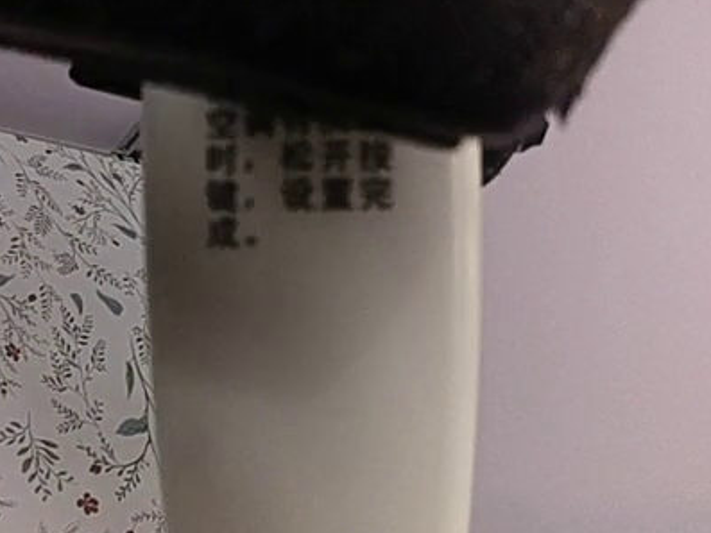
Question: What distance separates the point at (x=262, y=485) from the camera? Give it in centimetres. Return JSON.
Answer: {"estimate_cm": 5.3}

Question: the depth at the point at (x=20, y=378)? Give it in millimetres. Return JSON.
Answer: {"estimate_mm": 397}

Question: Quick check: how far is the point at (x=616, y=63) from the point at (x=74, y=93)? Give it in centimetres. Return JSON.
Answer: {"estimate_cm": 60.8}

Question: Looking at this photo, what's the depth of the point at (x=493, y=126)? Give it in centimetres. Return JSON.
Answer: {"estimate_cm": 2.8}

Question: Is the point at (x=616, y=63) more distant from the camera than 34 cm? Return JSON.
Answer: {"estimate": true}

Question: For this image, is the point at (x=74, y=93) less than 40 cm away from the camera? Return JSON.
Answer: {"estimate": false}

